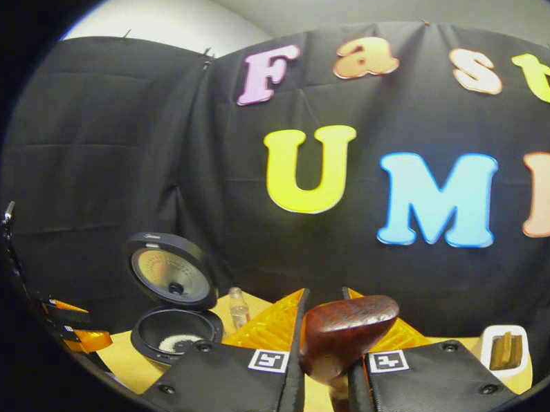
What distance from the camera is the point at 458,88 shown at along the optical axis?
1.424ft

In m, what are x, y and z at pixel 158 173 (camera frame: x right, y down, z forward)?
(-0.665, -0.189, 1.097)

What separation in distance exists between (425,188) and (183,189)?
3.733 ft

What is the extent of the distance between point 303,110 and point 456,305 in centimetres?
94.7

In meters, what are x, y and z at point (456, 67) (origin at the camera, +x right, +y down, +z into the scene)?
(0.600, -0.570, 0.419)

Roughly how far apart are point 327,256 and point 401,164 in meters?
0.406

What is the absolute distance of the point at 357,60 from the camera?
0.620 meters

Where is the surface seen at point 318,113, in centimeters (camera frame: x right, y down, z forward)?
(14.0, -36.8, 70.2)

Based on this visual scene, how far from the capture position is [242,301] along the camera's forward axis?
1.896ft

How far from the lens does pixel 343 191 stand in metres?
0.652

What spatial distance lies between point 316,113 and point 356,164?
0.863 ft

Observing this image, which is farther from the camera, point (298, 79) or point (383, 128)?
point (298, 79)

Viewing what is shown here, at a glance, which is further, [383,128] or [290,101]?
[290,101]

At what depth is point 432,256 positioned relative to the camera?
51.4 centimetres

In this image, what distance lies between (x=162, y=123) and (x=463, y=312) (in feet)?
5.596

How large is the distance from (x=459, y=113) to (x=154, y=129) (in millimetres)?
1413

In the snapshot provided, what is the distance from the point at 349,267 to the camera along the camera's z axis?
654 millimetres

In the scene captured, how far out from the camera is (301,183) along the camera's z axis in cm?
74.7

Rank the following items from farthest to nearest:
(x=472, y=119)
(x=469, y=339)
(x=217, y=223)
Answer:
(x=217, y=223), (x=472, y=119), (x=469, y=339)

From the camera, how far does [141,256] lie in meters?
0.521

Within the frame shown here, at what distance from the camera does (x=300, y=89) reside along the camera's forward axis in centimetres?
78.2

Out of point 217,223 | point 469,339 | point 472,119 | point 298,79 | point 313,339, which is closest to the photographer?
point 313,339
